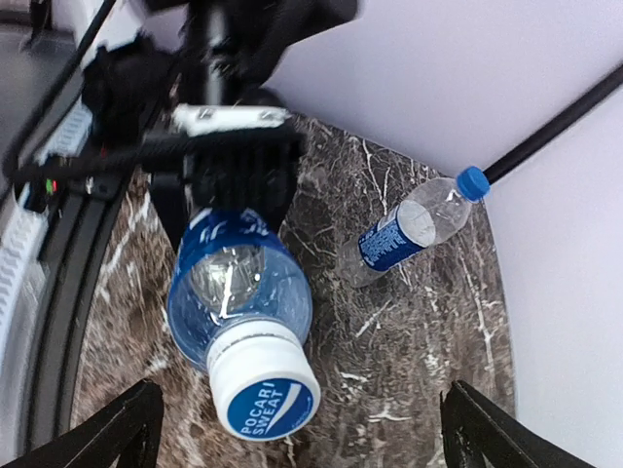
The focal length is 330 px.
- State which side of the image the bottle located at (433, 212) should be moved toward to align with the gripper.
= left
- Considering the blue cap located at (472, 182) and the white cap located at (265, 387), which is farther from the gripper's fingertip position?
= blue cap
- If the robot picked up the bottle and set it down at the white cap located at (265, 387), would the object move farther from the camera or closer to the camera?
= closer
- With respect to the picture, does the bottle head down or up to reach the white cap located at (265, 387)?
= down
